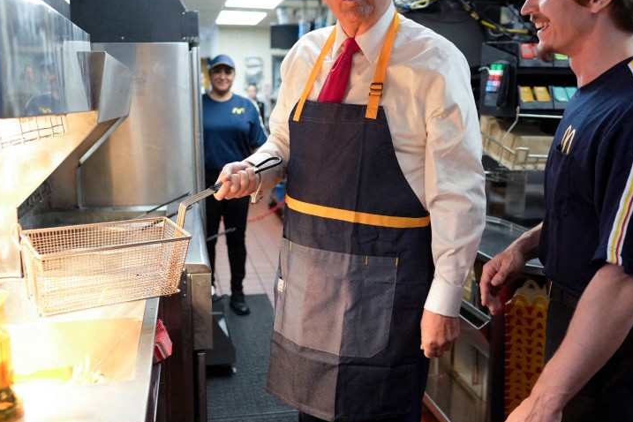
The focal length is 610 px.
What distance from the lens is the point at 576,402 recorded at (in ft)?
4.83

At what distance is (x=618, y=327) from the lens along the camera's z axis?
1204 mm

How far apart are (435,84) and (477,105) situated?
1.52 meters

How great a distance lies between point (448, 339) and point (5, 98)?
4.05 feet

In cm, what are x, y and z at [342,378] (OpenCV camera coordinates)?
(7, 44, 164)

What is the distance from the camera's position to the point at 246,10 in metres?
10.9

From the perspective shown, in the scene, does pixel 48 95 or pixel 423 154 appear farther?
pixel 423 154

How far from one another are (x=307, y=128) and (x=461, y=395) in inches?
61.4

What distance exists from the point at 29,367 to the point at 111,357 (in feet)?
0.66

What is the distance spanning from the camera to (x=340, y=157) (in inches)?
63.9

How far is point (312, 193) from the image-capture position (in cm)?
167

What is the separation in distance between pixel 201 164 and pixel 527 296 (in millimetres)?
1906

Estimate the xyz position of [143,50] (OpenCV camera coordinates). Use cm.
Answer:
(-87, -80, 299)

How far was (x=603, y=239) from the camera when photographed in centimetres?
121

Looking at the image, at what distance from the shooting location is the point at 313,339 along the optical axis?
1.68 meters

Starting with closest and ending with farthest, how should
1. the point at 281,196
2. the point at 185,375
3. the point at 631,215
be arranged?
the point at 631,215 → the point at 185,375 → the point at 281,196

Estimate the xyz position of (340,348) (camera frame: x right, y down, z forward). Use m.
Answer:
(0.06, 0.36, 1.64)

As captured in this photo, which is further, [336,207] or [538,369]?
[538,369]

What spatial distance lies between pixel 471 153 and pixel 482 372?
1227 millimetres

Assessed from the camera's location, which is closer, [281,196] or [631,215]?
[631,215]

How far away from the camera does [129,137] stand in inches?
118

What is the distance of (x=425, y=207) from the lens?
1.62 m

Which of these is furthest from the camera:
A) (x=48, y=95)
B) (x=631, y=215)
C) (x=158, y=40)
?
(x=158, y=40)
